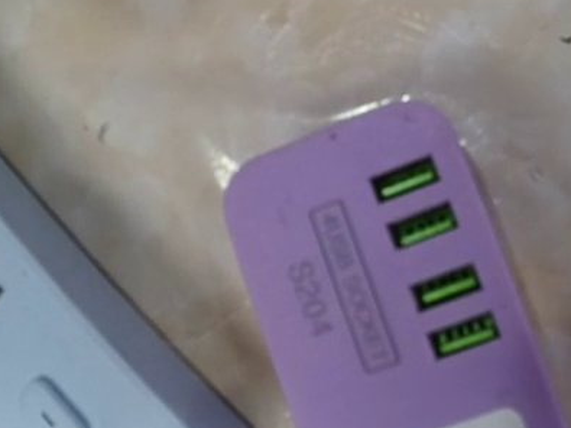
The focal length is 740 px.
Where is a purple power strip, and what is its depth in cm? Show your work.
Location: (402, 341)
Opposite edges: (275, 361), (511, 278)
Span in pixels = sqrt((511 - 275)^2 + (361 - 278)^2) = 250 px
Real span: about 4.8 cm
Depth = focal length * real span / span in pixels = 740 * 4.8 / 250 = 14.2 cm
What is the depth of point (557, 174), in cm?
16.3
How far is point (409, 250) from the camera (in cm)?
13.7
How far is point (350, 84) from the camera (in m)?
0.176
